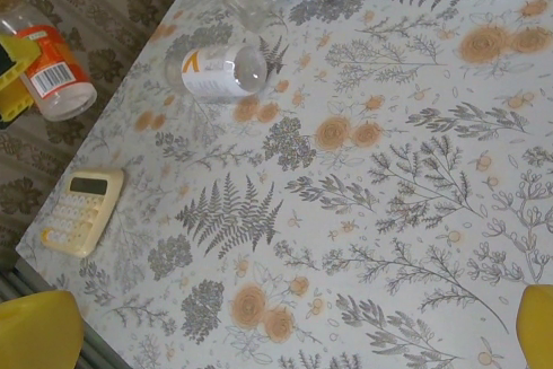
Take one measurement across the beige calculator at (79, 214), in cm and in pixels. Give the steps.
True size ≈ 12.3 cm
Edges: (61, 251), (101, 171)
Size in the image = √((101 − 61)² + (251 − 171)²) = 89 px
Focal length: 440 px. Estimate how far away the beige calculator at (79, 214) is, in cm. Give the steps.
Depth = focal length × true size / size in the image = 440 × 12.3 / 89 = 60.8 cm
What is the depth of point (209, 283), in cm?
46.1
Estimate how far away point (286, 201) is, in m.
0.461
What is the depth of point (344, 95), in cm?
49.1
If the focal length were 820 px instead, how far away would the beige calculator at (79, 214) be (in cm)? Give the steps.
Depth = focal length × true size / size in the image = 820 × 12.3 / 89 = 113.3 cm
